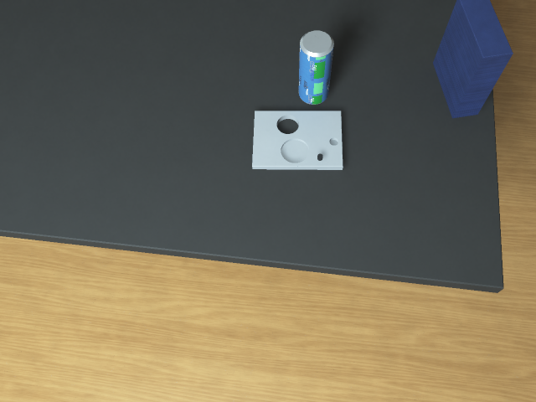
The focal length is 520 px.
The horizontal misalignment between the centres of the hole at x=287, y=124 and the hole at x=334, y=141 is 8.5 centimetres.
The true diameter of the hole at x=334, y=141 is 1.5 centimetres.
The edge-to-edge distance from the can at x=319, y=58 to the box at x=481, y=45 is 19.8 centimetres.
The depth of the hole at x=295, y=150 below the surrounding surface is 0.6 centimetres.
